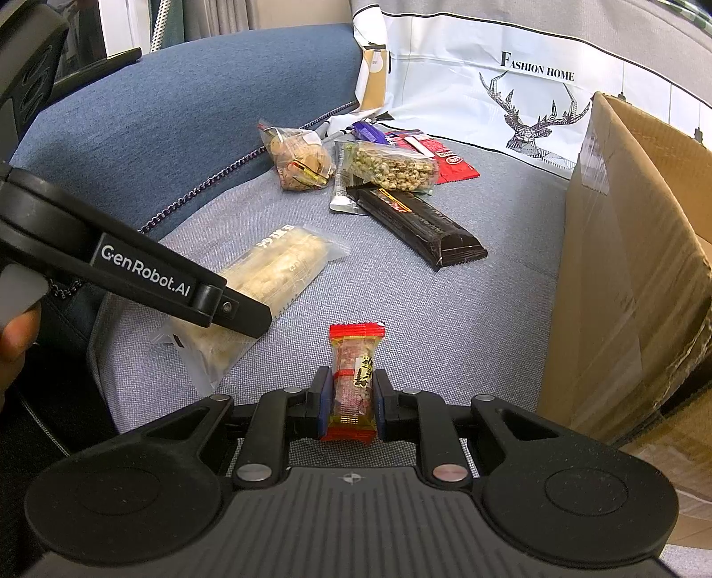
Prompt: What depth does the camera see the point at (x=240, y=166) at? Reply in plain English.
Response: 30.0 cm from the camera.

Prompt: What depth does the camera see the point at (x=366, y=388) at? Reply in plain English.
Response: 13.6 cm from the camera.

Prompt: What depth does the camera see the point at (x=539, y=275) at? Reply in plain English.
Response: 22.5 cm from the camera.

